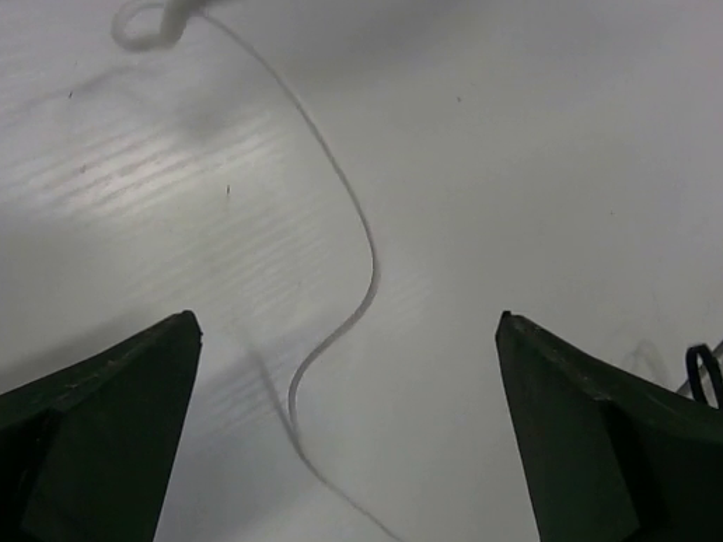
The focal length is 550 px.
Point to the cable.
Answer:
(373, 266)

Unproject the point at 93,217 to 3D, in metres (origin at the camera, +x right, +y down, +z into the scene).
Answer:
(-0.091, -0.018, 0.186)

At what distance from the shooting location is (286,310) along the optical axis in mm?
222

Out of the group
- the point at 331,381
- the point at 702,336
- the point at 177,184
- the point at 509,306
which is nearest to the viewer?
the point at 177,184

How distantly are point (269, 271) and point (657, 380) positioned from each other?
0.904 feet

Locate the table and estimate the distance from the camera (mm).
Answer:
(548, 133), 293 mm

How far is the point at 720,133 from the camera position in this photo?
14.99 inches

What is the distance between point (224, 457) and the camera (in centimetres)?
21.3

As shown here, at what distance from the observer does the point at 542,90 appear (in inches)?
11.40

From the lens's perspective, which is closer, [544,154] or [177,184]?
[177,184]

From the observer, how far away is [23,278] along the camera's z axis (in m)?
0.177

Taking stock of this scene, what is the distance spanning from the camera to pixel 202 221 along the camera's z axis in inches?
8.03

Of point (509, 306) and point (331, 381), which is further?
point (509, 306)

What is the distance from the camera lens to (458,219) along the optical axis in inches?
10.41

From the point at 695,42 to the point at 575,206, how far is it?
0.168 m

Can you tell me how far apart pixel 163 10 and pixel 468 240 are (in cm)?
16.4

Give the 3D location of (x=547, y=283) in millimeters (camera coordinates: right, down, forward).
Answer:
(101, 7, 297)

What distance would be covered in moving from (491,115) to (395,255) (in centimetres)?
9.0

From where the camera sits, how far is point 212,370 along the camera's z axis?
20.8cm
